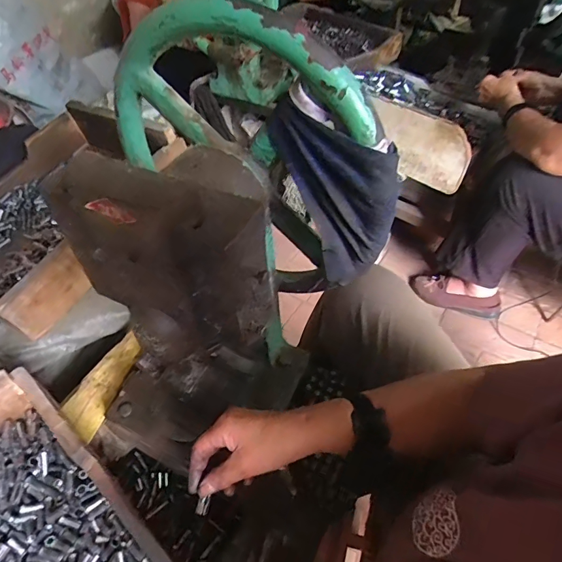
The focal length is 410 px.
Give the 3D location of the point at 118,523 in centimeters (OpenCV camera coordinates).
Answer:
(-18.7, 27.9, 46.7)

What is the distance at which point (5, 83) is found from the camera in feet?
4.60

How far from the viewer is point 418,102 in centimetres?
119.3

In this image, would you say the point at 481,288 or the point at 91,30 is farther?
the point at 91,30

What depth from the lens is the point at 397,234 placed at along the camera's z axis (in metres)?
1.25

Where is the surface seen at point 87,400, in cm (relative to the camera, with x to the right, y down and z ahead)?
(-28.8, 17.8, 60.6)

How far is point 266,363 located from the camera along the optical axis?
0.58m

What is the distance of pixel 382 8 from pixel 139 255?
1.46m

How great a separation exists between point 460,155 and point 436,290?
0.43m

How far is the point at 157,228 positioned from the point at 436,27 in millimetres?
1427

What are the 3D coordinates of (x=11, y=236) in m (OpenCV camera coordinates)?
(-0.521, -0.087, 0.785)

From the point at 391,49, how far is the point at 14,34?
4.017 feet

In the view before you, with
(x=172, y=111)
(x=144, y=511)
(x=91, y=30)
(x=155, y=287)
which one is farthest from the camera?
(x=91, y=30)

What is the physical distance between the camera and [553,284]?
1.14m

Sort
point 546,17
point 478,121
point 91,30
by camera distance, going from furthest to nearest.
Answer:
point 91,30 > point 546,17 > point 478,121

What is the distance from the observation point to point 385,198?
386 mm

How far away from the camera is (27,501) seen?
0.49 m

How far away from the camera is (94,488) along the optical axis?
0.50 m

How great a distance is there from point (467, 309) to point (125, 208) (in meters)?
1.05

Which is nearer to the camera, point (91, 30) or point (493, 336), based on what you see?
point (493, 336)

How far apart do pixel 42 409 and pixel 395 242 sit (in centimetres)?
103.5

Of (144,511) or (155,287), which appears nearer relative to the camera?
(155,287)

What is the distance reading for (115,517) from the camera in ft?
1.54
